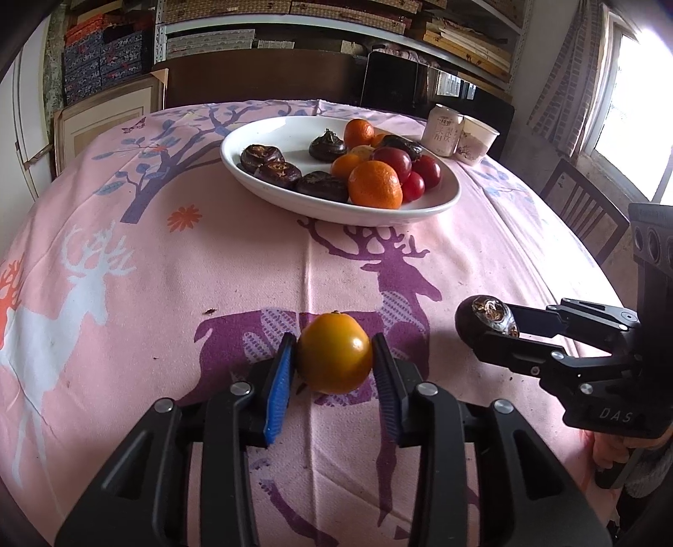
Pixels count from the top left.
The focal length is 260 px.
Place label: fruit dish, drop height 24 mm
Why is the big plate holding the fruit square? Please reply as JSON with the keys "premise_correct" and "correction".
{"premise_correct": false, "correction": "The plate is not square; it is rounded."}
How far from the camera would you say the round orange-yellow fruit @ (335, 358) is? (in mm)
103
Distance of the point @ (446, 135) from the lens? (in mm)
369
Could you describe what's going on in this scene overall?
A gripper holds a round orange-yellow fruit above a table covered with a pink cloth decorated with deer and trees. A second gripper on the right, held by a hand, grasps a dark round item, and a white dish of fruit and dark items sits further back. Shelves of boxes and a bright window are in the background.
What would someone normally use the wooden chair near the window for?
Sitting on.
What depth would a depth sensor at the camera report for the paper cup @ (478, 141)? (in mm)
361
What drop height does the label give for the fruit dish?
The label gives a drop height of 24 mm.
